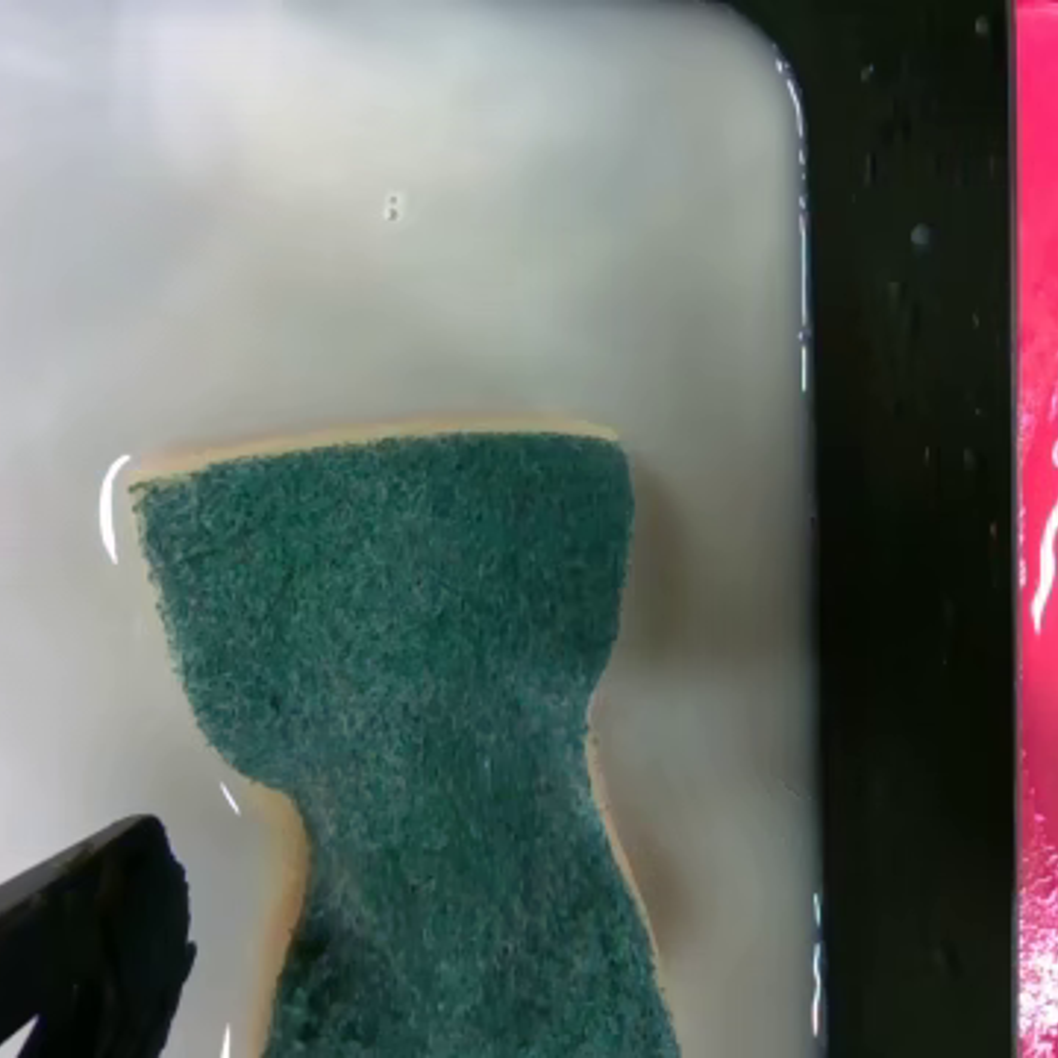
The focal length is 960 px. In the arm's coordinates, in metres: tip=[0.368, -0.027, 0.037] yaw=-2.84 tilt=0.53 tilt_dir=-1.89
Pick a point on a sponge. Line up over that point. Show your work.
Sponge: at (424, 706)
Going straight down, the gripper lands at: (549, 751)
Error right in the picture ≈ -0.020 m
Error up in the picture ≈ 0.013 m
Picture right, in the arm's axes = (cos(yaw), sin(yaw)) = (cos(-2.84), sin(-2.84)) = (-0.955, -0.297)
Picture up, in the arm's axes = (-sin(yaw), cos(yaw)) = (0.297, -0.955)
Move = error right × picture right + error up × picture up = -0.020 × (-0.955, -0.297) + 0.013 × (0.297, -0.955) = (0.023, -0.006) m
Target = tip + move = (0.368, -0.027) + (0.023, -0.006) = (0.391, -0.033) m
Length of the move = √(0.023² + (-0.006)²) = 0.024 m
Lined up before the move (within 0.02 m)? 0.024 ≥ 0.02, so no
